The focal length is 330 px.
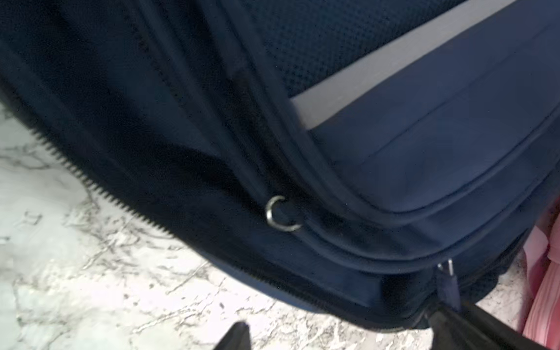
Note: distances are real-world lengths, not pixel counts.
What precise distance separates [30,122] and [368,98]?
11.1 centimetres

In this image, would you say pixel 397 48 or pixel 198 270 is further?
pixel 198 270

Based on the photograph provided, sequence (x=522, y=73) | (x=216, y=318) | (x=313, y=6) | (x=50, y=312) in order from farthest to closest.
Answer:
(x=216, y=318) → (x=50, y=312) → (x=522, y=73) → (x=313, y=6)

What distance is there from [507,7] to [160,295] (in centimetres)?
18.1

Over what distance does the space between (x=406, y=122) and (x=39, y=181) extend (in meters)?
0.127

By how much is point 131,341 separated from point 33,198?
0.070 m

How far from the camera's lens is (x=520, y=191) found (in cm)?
13.9

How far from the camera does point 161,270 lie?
15.6 cm

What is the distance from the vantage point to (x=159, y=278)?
6.16 inches

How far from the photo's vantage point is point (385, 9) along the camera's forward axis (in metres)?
0.092

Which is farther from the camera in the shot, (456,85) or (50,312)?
(50,312)

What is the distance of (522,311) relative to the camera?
0.318m

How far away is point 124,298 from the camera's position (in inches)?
6.02

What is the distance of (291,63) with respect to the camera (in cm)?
8.7

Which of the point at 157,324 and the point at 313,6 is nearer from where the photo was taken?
the point at 313,6

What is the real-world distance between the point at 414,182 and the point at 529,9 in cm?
8.7

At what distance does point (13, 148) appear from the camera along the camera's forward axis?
12.4 cm

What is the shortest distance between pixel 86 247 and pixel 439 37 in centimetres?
14.8

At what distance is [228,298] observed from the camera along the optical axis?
17.3 centimetres

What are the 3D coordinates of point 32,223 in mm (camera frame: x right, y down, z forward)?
(-85, 15, 133)

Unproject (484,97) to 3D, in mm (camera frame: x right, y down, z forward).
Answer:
(76, -27, 110)

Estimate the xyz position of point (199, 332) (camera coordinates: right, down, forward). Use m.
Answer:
(-0.036, 0.069, 0.172)

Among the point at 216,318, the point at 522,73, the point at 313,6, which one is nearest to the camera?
the point at 313,6
